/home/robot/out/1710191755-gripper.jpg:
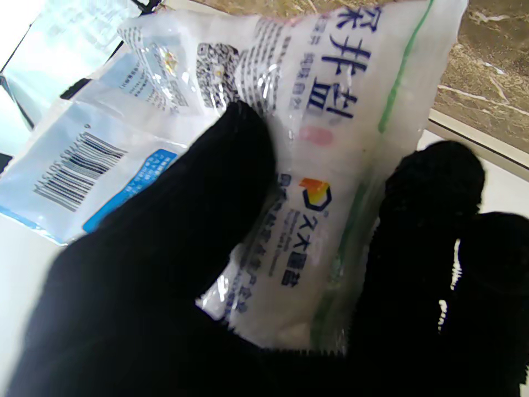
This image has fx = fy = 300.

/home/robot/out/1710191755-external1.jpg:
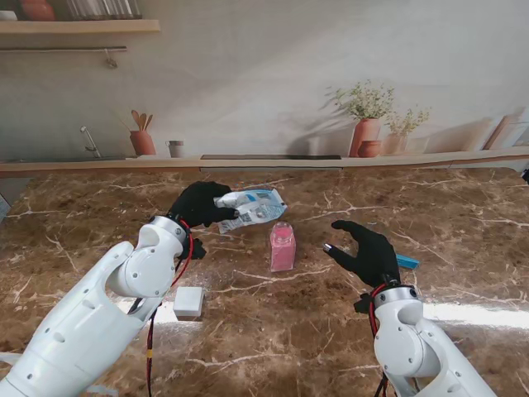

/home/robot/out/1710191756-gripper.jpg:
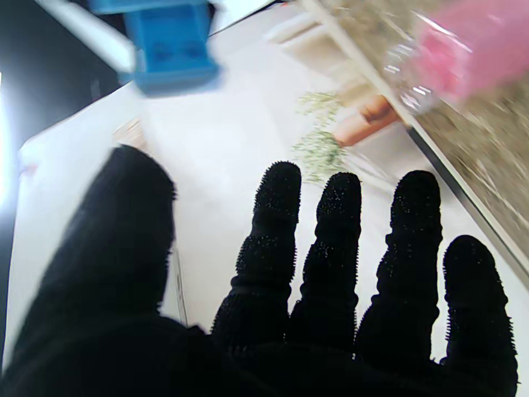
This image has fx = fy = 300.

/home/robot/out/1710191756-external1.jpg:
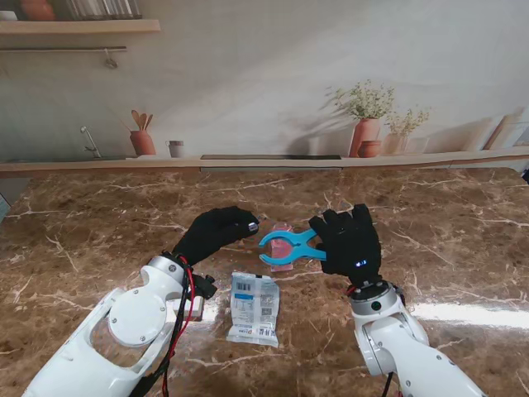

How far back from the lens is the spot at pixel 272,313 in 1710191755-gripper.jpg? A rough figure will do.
79 mm.
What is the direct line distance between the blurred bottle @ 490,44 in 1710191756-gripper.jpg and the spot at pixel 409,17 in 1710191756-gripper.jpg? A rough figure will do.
277 mm.
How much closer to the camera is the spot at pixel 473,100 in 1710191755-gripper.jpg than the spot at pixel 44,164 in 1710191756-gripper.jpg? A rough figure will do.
838 mm.
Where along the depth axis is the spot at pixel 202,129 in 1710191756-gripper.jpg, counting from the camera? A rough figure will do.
959 mm.
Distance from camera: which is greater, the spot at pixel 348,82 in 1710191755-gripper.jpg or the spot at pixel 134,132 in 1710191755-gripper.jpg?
The spot at pixel 134,132 in 1710191755-gripper.jpg.
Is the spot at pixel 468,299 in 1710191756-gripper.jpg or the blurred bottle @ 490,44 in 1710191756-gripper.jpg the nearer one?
The spot at pixel 468,299 in 1710191756-gripper.jpg.
